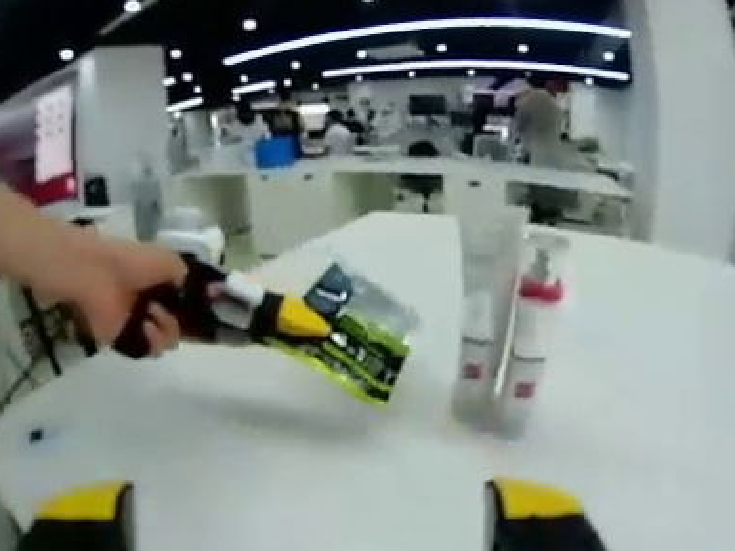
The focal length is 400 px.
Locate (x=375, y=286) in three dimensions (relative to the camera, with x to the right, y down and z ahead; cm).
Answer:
(0.8, 1.1, 39.7)

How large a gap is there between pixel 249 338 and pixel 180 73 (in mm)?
5879

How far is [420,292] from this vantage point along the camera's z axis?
2.039ft

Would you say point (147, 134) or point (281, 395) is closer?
point (281, 395)

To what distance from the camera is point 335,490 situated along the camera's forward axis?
26.5 cm

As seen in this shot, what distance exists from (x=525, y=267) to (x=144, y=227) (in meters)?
4.433

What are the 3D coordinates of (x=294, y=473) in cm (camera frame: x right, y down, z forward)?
(-5.4, 15.5, 28.1)

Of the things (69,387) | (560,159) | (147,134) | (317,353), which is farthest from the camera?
(147,134)

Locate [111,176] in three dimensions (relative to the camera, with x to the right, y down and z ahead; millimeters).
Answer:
(-2829, -1199, 3755)

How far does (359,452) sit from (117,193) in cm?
464.8

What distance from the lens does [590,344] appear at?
45.4 centimetres

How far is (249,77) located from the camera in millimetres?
5400

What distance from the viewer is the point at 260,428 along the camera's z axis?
33.1cm

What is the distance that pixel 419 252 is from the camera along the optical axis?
81.6 centimetres

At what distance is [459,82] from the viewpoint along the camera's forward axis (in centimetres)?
536.0

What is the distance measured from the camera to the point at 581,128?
501.6cm

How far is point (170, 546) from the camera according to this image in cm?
20.3

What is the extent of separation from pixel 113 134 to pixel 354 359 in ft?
15.387

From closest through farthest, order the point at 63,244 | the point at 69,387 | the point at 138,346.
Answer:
the point at 63,244 < the point at 138,346 < the point at 69,387

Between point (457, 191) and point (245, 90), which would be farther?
point (245, 90)

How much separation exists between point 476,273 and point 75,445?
40.8cm

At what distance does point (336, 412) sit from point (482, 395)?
0.437 feet

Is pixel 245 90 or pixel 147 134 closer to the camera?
pixel 147 134
